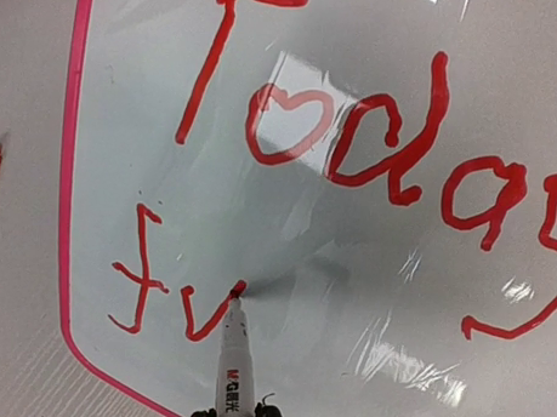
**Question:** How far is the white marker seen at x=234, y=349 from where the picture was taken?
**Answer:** Around 117 mm.

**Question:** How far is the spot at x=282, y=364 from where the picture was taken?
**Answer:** Around 159 mm.

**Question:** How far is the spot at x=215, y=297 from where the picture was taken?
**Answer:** Around 155 mm.

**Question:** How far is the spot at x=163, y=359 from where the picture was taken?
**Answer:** Around 179 mm.

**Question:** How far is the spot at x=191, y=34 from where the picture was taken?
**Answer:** Around 116 mm.

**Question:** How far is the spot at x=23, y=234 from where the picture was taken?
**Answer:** Around 240 mm.

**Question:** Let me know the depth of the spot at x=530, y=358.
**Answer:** Its depth is about 126 mm.

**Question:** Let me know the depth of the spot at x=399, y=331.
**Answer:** I'd say 137 mm.

